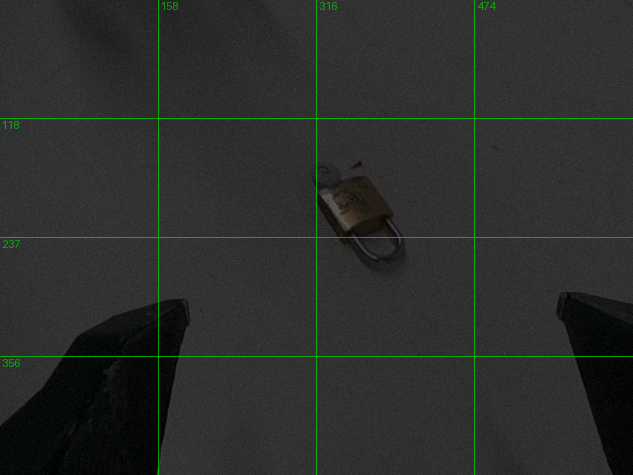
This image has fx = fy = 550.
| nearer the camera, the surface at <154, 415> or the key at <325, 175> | the surface at <154, 415> |
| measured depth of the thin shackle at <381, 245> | 9 inches |
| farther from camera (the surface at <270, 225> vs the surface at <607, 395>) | the surface at <270, 225> |
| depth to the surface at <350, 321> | 8 inches |
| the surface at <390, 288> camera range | 8 inches |
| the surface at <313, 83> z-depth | 11 inches |
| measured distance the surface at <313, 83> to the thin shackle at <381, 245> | 4 inches |
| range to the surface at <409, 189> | 9 inches |
